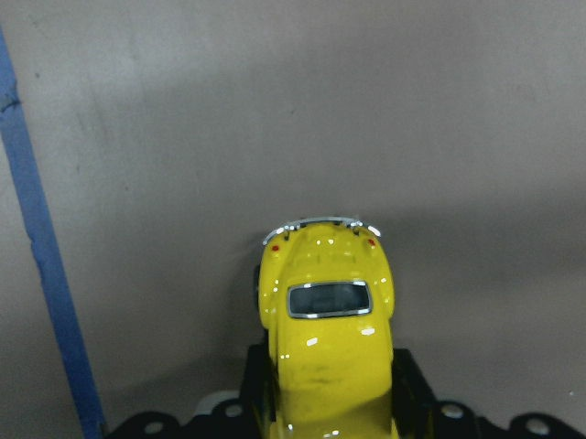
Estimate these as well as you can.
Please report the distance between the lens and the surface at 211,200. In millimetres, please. The surface at 211,200 sits about 162 millimetres away.
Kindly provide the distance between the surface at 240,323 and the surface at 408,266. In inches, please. Looks like 2.8 inches.
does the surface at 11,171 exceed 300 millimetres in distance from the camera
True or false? false
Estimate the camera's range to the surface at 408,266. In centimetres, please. Roughly 16.6 centimetres.
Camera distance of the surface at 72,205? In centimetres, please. 16.2 centimetres.
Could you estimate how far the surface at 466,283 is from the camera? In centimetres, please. It's 16.7 centimetres away.
